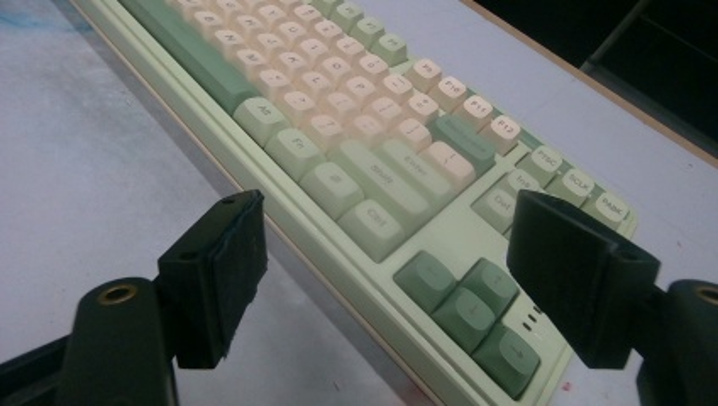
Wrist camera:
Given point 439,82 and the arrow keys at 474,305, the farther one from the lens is point 439,82.
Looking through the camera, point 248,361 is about 5 in away.
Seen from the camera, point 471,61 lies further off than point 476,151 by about 6 in.
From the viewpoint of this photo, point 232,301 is 3 in away.
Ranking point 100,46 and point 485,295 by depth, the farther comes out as point 100,46.
